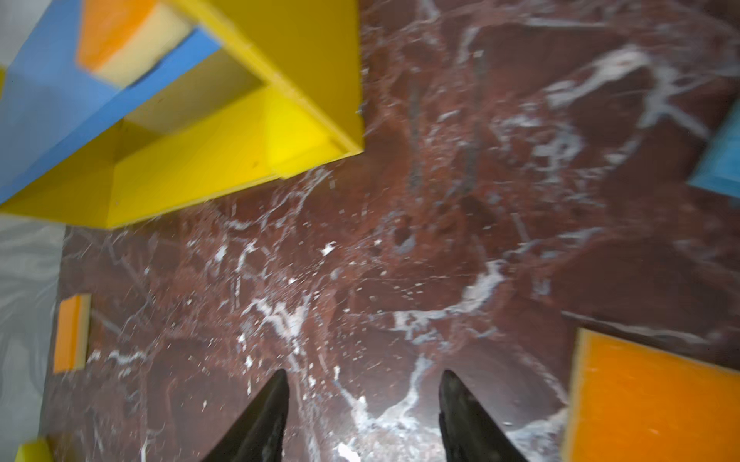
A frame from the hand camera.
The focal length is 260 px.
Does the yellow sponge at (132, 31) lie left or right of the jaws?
left
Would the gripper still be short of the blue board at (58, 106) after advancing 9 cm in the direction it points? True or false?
True.
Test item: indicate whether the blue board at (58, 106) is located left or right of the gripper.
left
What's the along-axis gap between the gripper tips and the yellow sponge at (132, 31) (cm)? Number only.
8.3
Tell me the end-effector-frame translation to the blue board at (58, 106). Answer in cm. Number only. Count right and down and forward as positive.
[-25.2, -7.8, 18.2]
